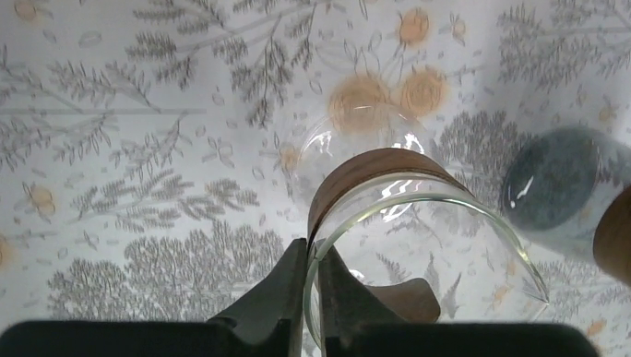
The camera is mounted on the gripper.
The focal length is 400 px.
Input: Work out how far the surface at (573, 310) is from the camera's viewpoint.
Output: 35.1 cm.
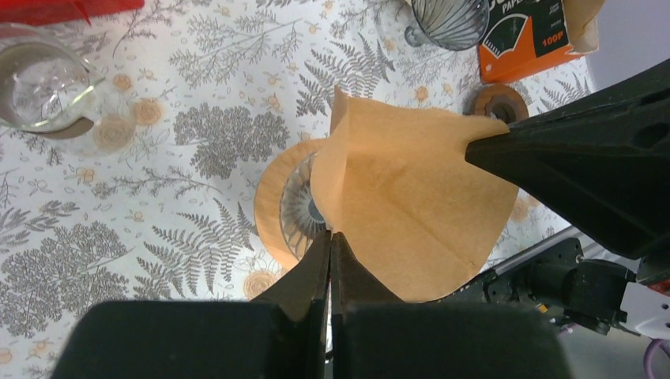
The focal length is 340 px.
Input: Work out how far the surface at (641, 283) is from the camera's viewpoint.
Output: 12.9 cm.
